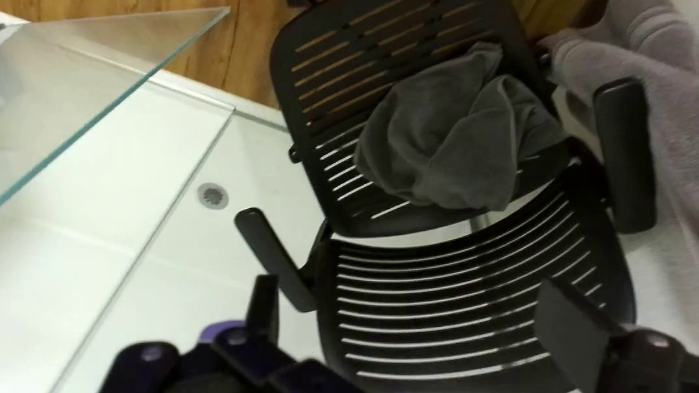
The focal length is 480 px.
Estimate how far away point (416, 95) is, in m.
0.86
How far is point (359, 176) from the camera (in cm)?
100.4
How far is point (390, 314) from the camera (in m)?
0.83
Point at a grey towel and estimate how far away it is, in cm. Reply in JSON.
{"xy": [459, 122], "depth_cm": 80.8}
